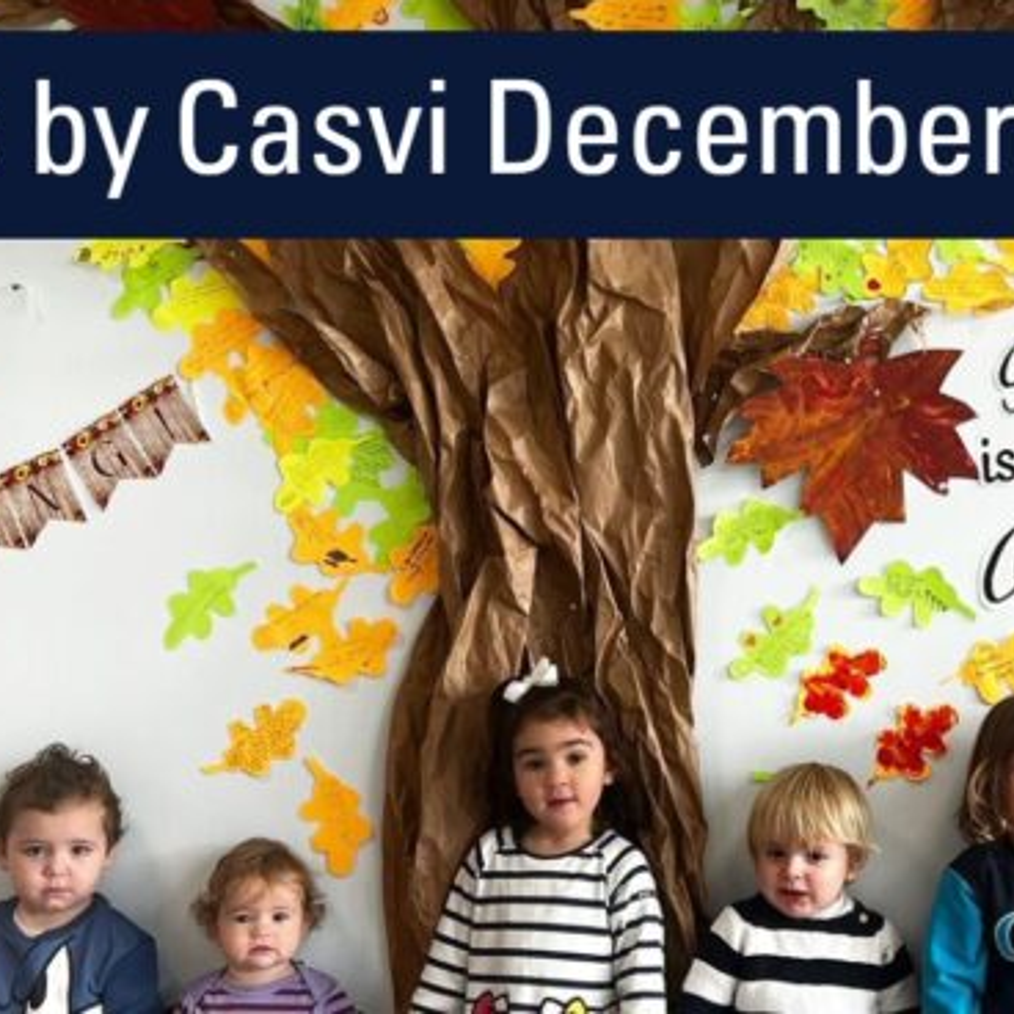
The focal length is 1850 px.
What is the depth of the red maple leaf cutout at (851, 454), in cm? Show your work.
Edges: (727, 457), (972, 457)
Physical size: about 30.1 cm
Size in pixels = 972 - 727 = 245 px
Distance = focal length * physical size / size in pixels = 1850 * 30.1 / 245 = 227.3 cm
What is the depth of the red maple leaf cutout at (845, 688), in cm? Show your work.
Edges: (799, 673), (881, 673)
Physical size: about 10.1 cm
Size in pixels = 881 - 799 = 82 px
Distance = focal length * physical size / size in pixels = 1850 * 10.1 / 82 = 227.9 cm
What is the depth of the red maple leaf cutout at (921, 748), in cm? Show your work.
Edges: (872, 781), (958, 711)
Physical size: about 13.7 cm
Size in pixels = sqrt((958 - 872)^2 + (781 - 711)^2) = 111 px
Distance = focal length * physical size / size in pixels = 1850 * 13.7 / 111 = 228.3 cm
